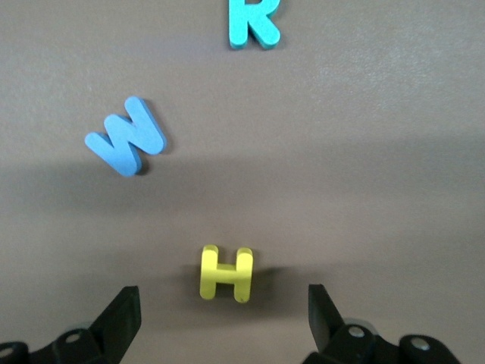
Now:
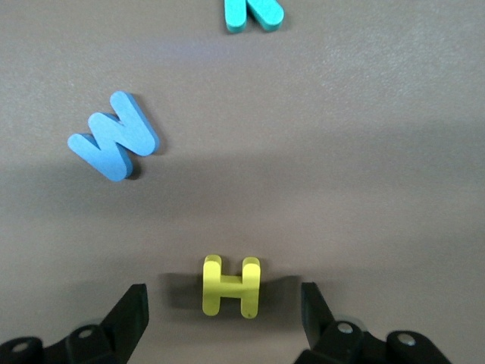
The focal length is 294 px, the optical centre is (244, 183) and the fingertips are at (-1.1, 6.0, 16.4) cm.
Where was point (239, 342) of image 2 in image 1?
[232, 324]
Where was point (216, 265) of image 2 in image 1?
[213, 254]
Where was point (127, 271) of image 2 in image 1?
[131, 260]
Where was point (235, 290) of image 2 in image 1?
[229, 276]
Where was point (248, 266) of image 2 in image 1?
[241, 256]
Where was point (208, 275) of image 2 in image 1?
[206, 262]
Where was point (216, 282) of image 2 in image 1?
[212, 269]
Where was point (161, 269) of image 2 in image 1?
[163, 257]
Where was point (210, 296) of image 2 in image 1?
[207, 281]
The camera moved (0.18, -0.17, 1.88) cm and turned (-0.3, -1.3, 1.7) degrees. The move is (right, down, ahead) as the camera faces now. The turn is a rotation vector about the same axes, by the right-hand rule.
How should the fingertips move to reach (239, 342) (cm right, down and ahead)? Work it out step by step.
Same point in image 1: (232, 324)
Lens distortion: small
Corrected for the turn = (232, 324) rotated by (0.3, 1.3, -1.7) degrees = (243, 322)
Disparity in y = 322 - 342 = -20 px
Pixels from centre = 322 - 183 = 139 px
Depth = (focal length * move down - pixels from centre * move ahead) / disparity = (294 * (-0.17) - 139 * 1.88) / (-20) = (-49.98 - 261.32) / (-20) = -311.3 / (-20) = 15.6 cm
Right of the camera = (x - centre x) * depth / focal length = (239 - 244) * 15.6 / 294 = -0.3 cm
Down from the camera = (y - centre y) * depth / focal length = (342 - 183) * 15.6 / 294 = 8.4 cm
Offset = (right, down, depth) - fingertips = (-0.3, 8.4, 15.6) - (-1.1, 6.0, 16.4) = (0.8, 2.4, -0.8) cm
Would closing now pinch that exact spot? no
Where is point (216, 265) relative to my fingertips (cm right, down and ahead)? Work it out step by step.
Same point in image 1: (213, 254)
Lens distortion: small
Corrected for the turn = (213, 254) rotated by (0.3, 1.3, -1.7) degrees = (222, 253)
Disparity in y = 253 - 265 = -12 px
Pixels from centre = 253 - 183 = 70 px
Depth = (focal length * move down - pixels from centre * move ahead) / disparity = (294 * (-0.17) - 70 * 1.88) / (-12) = (-49.98 - 131.6) / (-12) = -181.58 / (-12) = 15.1 cm
Right of the camera = (x - centre x) * depth / focal length = (216 - 244) * 15.1 / 294 = -1.4 cm
Down from the camera = (y - centre y) * depth / focal length = (265 - 183) * 15.1 / 294 = 4.2 cm
Offset = (right, down, depth) - fingertips = (-1.4, 4.2, 15.1) - (-1.1, 6.0, 16.4) = (-0.3, -1.8, -1.3) cm
Would closing now pinch that exact spot? no
